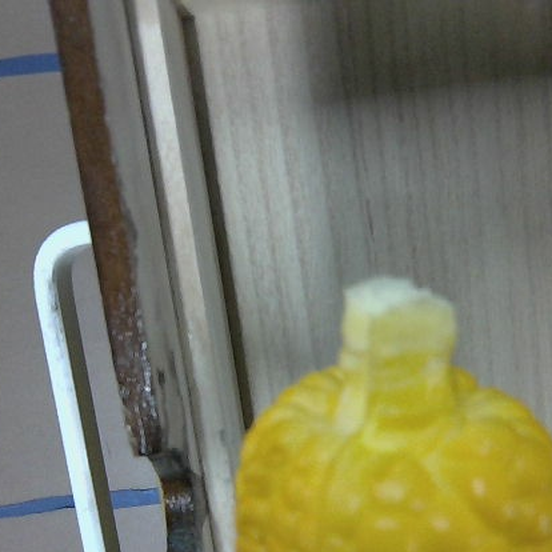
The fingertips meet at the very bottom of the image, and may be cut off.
Distance, please: fingertips to the corn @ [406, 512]. A rough figure will do. -> The corn is located 0.08 meters from the end effector's fingertips.
